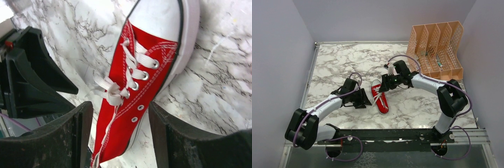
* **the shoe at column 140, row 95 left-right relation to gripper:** right
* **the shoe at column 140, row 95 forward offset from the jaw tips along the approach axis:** 0.7 in
